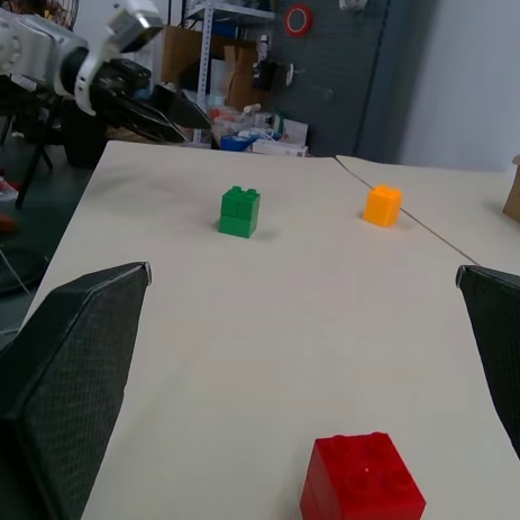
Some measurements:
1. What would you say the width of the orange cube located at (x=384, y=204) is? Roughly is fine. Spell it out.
Four centimetres.
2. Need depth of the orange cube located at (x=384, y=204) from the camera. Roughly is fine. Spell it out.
Fifty centimetres.
